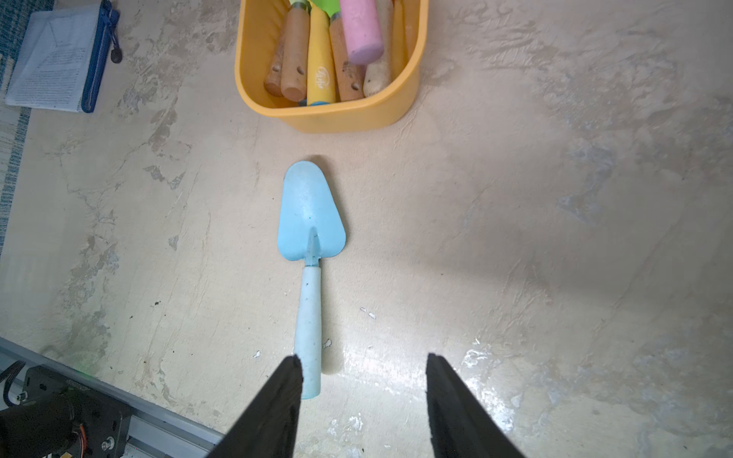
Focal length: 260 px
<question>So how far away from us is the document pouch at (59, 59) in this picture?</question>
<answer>43.1 cm.</answer>
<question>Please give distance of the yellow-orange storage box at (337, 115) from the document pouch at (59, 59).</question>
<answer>56.2 cm.</answer>
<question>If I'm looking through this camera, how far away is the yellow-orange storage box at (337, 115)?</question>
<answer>21.3 cm.</answer>
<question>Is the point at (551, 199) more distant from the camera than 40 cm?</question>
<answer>No.</answer>
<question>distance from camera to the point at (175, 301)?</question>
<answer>31.2 cm.</answer>
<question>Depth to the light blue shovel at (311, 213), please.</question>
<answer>26.1 cm.</answer>
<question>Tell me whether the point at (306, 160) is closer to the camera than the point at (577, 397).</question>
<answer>No.</answer>
